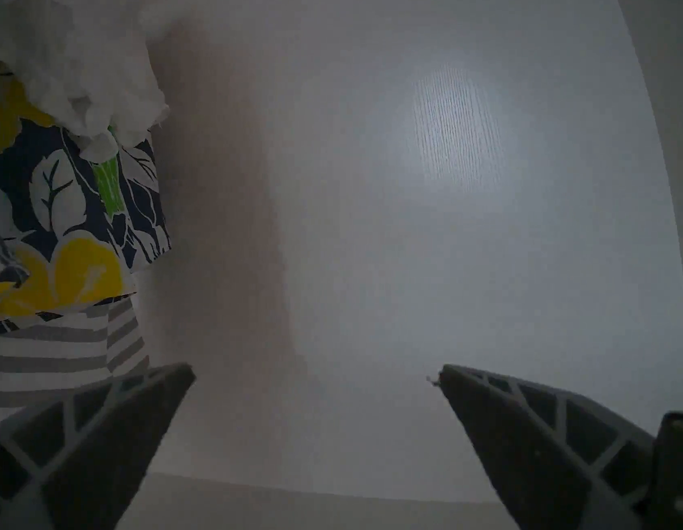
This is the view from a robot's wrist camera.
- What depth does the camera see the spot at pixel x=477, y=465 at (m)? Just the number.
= 0.460
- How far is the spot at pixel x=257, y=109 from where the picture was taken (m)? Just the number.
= 0.555
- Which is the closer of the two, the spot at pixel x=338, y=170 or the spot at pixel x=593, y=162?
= spot at pixel x=593, y=162
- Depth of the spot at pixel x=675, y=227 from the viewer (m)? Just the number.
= 0.394
